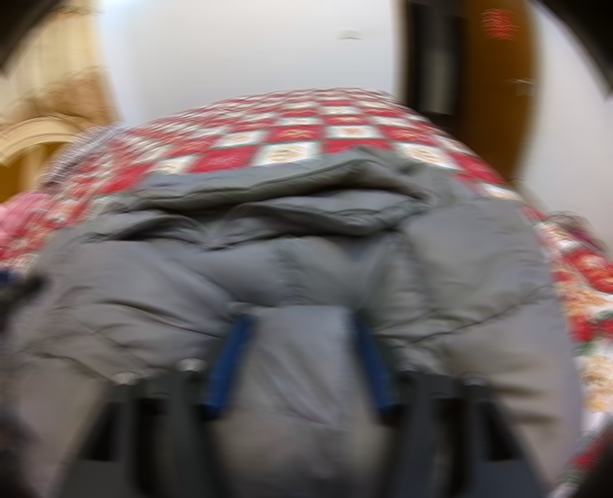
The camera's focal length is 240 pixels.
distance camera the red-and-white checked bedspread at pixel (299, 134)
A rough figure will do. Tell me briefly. 0.35 metres from the camera.
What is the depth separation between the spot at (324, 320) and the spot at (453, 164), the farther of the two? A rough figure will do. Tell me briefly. Just about 0.16 metres.
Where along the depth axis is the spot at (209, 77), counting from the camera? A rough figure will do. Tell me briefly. I'd say 1.45 metres.
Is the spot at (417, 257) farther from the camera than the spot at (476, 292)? Yes.
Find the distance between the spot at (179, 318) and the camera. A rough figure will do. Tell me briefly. About 0.10 metres.
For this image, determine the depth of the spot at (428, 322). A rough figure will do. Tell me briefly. Estimated at 0.09 metres.
